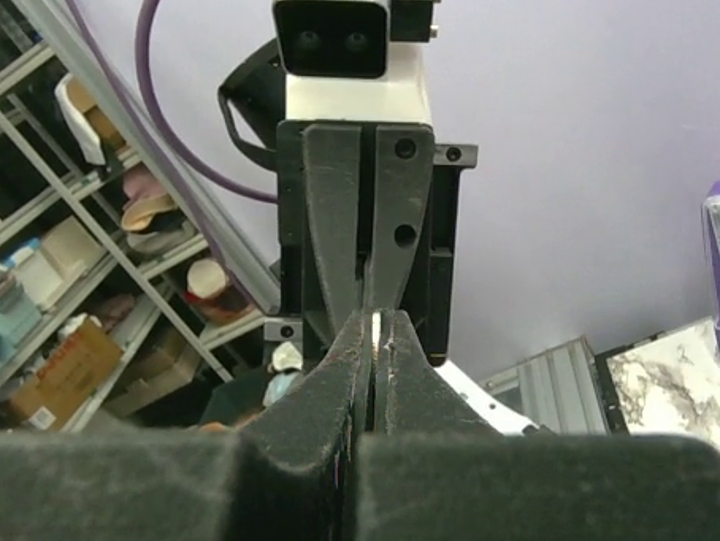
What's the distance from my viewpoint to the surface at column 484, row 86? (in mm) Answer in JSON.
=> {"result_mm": 628}
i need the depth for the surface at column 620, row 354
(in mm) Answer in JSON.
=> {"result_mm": 723}
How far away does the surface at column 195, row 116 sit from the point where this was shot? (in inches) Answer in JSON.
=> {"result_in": 27.0}
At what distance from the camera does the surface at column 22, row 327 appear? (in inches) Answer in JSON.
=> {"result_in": 82.9}
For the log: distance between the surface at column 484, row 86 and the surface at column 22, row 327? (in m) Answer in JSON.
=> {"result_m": 1.954}
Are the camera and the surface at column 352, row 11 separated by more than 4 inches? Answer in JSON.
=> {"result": true}
